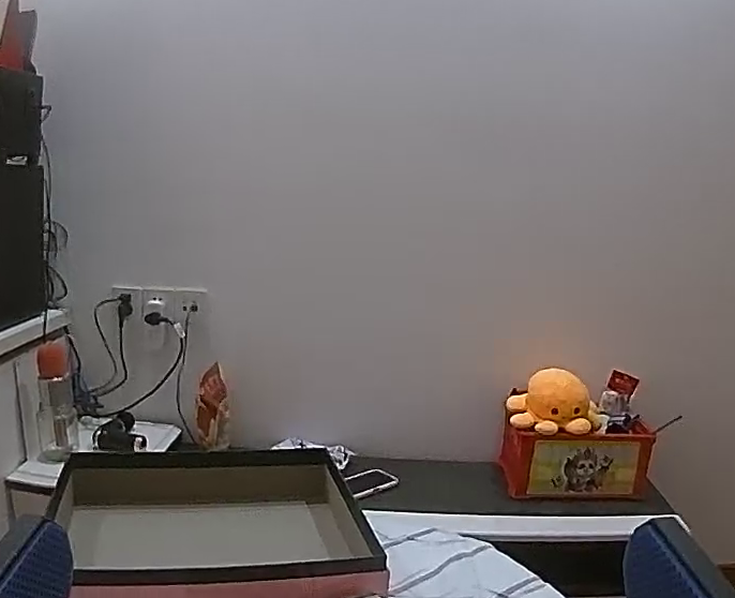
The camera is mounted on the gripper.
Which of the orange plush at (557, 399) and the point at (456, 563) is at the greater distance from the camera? orange plush at (557, 399)
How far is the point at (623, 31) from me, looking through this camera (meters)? 1.38
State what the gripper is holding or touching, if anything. The gripper does not appear to be holding anything.
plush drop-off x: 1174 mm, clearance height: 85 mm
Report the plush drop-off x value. The plush drop-off x value is 1174 mm.
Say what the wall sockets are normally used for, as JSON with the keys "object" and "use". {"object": "wall sockets", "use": "supplying electricity to plugged-in devices"}
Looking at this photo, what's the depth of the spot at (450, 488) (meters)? 1.39
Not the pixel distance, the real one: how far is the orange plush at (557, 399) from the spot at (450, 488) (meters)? 0.30
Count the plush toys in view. There is one plush toy in view.
